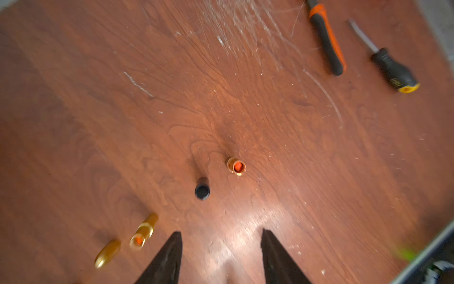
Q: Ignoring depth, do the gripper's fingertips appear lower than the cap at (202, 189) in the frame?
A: yes
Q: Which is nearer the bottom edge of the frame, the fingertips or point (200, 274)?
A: point (200, 274)
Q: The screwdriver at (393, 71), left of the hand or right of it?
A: right
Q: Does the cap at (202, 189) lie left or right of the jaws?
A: left
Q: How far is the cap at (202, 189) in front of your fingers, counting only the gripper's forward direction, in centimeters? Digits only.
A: 10.3
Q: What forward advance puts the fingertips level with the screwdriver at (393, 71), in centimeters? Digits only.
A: 23.7
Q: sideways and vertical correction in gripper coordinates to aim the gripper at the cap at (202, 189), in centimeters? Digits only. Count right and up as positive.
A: (-2.8, -5.7)
